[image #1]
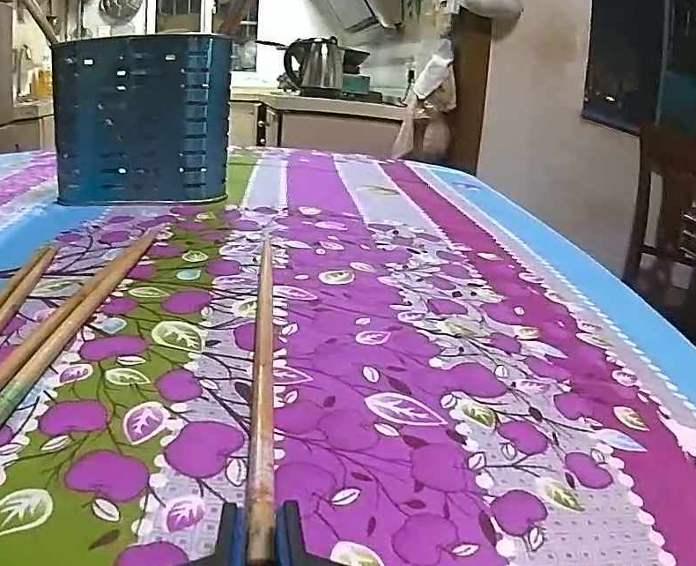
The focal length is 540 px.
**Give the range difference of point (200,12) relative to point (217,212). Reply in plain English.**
Roughly 292.5 centimetres farther from the camera.

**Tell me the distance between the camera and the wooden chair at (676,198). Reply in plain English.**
It's roughly 171.9 centimetres from the lens.

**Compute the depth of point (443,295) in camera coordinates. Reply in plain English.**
The camera is 30.0 centimetres from point (443,295).

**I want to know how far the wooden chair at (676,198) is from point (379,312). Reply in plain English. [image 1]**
About 192.4 centimetres apart.

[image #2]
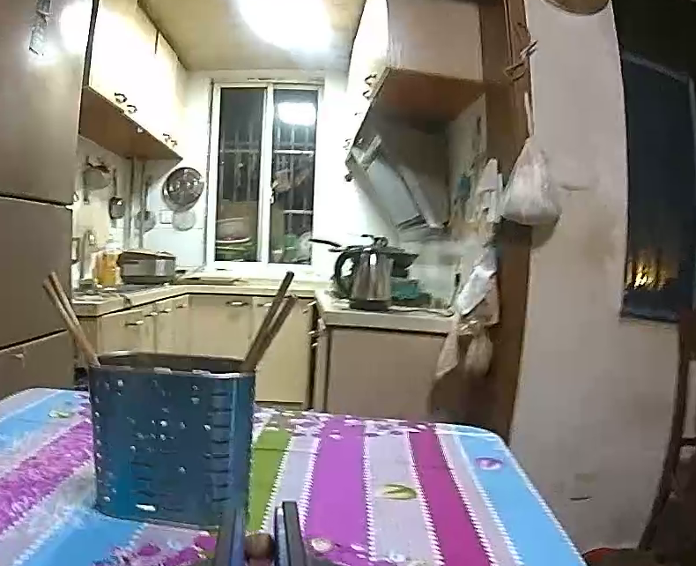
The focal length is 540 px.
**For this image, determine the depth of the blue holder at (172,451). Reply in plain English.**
Roughly 42.1 centimetres.

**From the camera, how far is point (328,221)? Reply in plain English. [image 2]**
Approximately 379.4 centimetres.

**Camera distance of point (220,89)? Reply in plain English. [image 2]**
Roughly 372.4 centimetres from the viewpoint.

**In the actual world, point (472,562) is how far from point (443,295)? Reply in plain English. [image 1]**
18.8 centimetres or so.

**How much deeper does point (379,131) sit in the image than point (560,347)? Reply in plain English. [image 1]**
Around 154.3 centimetres deeper.

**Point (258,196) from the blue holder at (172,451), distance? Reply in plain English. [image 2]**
The distance is about 351.4 centimetres.

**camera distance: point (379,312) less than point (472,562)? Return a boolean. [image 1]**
False

